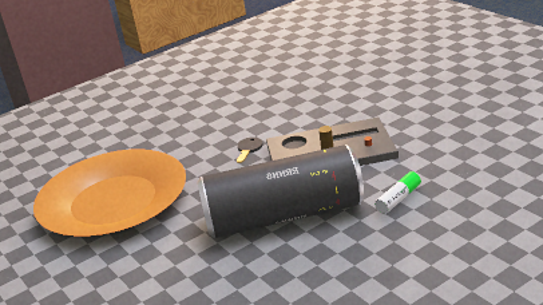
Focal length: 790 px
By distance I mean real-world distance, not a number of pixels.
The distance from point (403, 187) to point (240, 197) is 142 millimeters.
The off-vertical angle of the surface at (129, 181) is 88 deg.
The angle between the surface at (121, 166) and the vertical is 67 deg.
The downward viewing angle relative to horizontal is 31 deg.
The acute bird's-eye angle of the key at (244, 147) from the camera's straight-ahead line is 5 deg.
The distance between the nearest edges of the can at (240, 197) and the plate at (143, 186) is 30 millimeters.
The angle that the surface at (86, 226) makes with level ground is 19 deg.
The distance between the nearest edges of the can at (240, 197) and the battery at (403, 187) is 10 millimeters.
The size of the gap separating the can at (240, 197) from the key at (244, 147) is 78 millimeters.
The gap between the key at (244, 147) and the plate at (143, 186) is 54 millimeters.
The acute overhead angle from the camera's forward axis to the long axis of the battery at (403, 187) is 47 deg.
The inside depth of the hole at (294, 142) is 6 millimeters.
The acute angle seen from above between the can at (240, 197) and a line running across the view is 11 deg.
